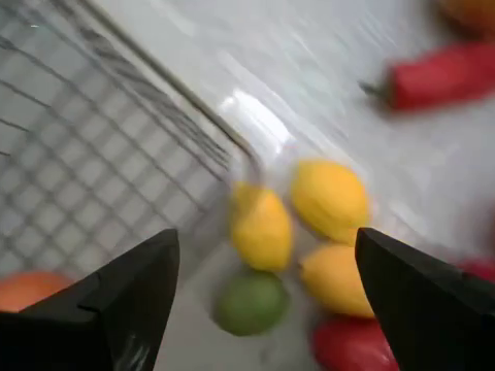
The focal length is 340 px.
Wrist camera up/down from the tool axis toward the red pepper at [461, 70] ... up
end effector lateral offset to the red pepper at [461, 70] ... right by 15 cm
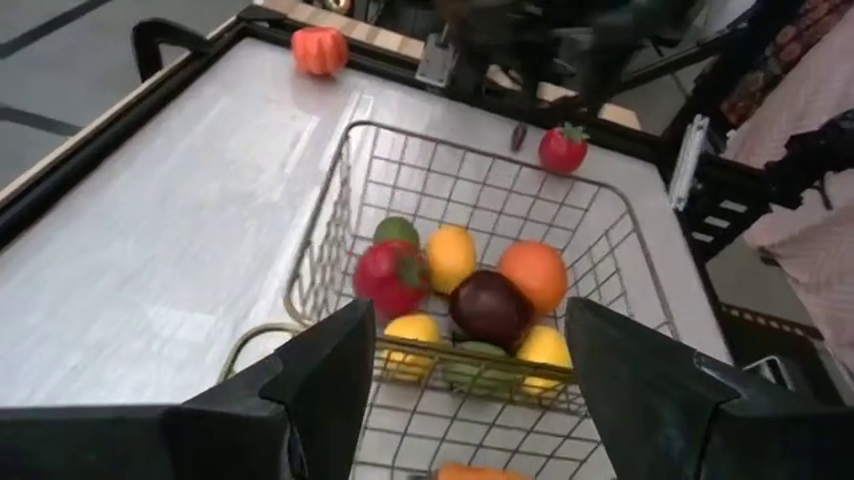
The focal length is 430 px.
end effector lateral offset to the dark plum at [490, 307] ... right by 4 cm
